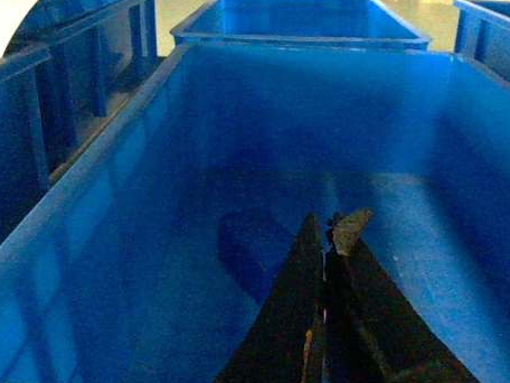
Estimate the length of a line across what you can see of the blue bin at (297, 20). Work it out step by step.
Real size: about 32.2 cm
Endpoints: (188, 17), (410, 24)
Size in the image = sqrt((410 - 188)^2 + (24 - 17)^2) = 222 px
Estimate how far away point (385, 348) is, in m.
0.063
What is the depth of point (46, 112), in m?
0.517
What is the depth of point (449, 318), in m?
0.364
